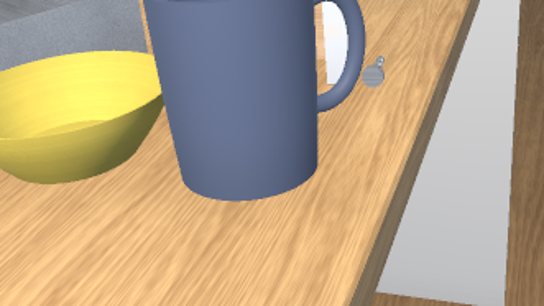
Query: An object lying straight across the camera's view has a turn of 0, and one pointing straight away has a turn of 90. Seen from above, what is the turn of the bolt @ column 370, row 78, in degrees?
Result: 74
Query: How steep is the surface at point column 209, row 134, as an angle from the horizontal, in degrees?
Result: 87
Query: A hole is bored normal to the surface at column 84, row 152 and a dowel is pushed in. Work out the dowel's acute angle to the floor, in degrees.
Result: 33
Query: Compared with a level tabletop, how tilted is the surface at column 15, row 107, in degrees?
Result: 55
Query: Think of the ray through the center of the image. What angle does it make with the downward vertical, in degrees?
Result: 64
